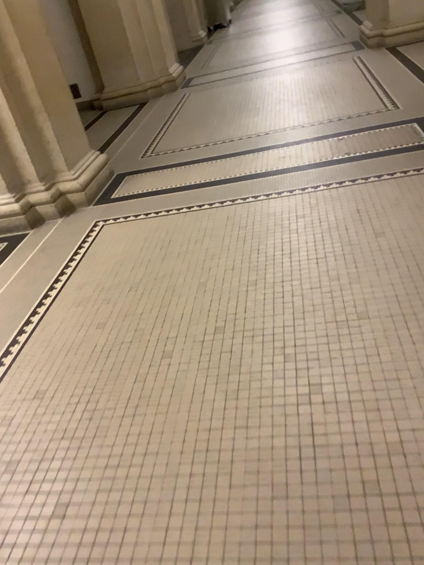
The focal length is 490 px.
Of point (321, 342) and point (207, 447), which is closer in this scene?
point (207, 447)

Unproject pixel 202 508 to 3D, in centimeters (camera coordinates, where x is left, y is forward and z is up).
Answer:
(3, 148, -67)

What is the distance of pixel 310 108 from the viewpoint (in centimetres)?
489

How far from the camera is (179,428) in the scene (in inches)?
69.3

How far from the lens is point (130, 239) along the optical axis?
322 centimetres

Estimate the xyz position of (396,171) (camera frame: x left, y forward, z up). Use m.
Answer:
(-1.20, 3.19, 0.72)

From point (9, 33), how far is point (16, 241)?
144 centimetres

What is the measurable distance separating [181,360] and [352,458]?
816 millimetres

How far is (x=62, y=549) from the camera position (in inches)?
57.5

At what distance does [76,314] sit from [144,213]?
1198mm

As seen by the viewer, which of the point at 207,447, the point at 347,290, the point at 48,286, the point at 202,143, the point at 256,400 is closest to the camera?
the point at 207,447

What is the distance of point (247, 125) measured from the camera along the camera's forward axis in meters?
4.92

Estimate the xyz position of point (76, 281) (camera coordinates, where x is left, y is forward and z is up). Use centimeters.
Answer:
(79, 288, 1)

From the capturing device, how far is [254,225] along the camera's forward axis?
301cm

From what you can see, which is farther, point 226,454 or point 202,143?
point 202,143

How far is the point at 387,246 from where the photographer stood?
2448 mm

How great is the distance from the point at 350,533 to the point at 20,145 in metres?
3.40

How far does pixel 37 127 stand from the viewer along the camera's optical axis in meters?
3.66

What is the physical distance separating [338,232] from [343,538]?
1715mm

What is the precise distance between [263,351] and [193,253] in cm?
102

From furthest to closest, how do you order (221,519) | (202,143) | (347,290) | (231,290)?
(202,143)
(231,290)
(347,290)
(221,519)

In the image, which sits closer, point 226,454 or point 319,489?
point 319,489

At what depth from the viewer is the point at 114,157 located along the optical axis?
4.86 meters
